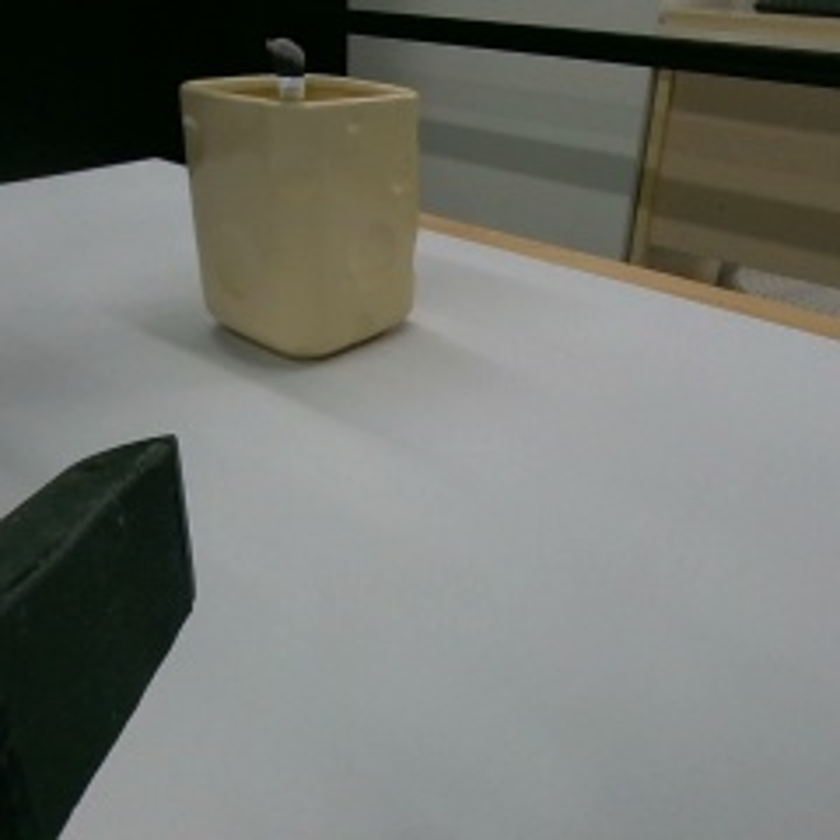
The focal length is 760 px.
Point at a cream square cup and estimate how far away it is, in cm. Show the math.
Position in the image: (306, 166)
Opposite edges: (298, 103), (307, 355)
Apparent size = sqrt((307 - 298)^2 + (355 - 103)^2) = 252 px
Physical size: about 10.3 cm
Distance = focal length * physical size / apparent size = 760 * 10.3 / 252 = 31.1 cm
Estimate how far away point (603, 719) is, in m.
0.181
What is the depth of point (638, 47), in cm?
110.4
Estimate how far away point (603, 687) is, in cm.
19.0
